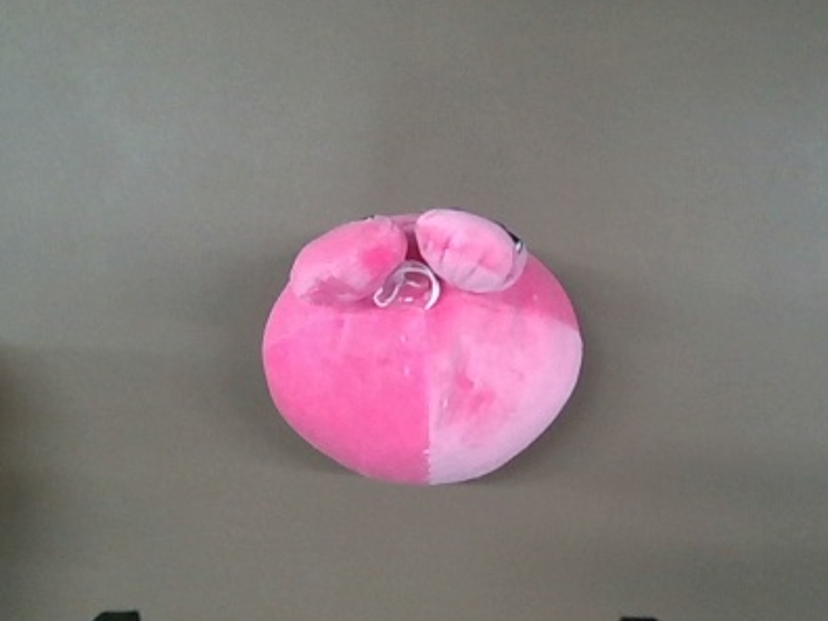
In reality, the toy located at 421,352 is 18.5 centimeters wide.
